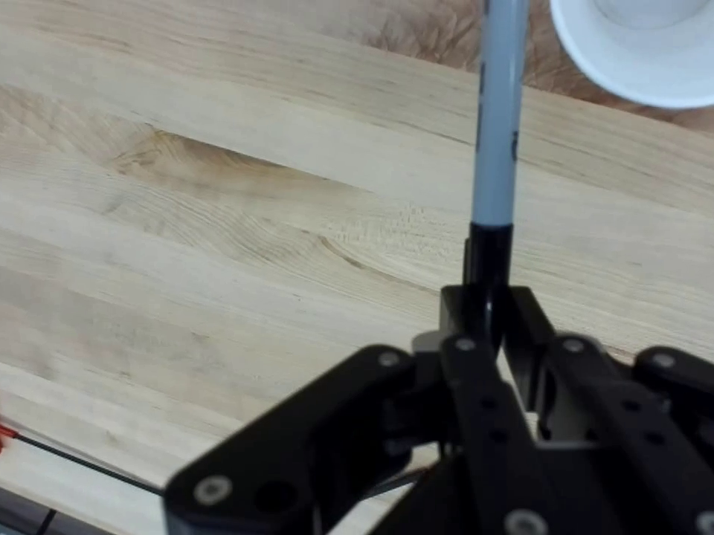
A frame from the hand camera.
Operator: From the camera, how far is pixel (580, 404)? Reply in plain English.
Robot: About 104 mm from the camera.
Operator: Assess if pixel (421, 209) is at a larger distance from the camera than pixel (146, 284). Answer yes or no.
Robot: No.
Operator: How far back from the lens is pixel (364, 355)? Reply in plain English.
Robot: Maybe 121 mm.
Operator: Of pixel (697, 151) and pixel (216, 180), which sits deeper in the scene? Reply in plain English.
Robot: Pixel (216, 180), I'd say.
Operator: Could you check if pixel (320, 349) is closer to the camera than 260 mm? Answer yes or no.
Robot: No.
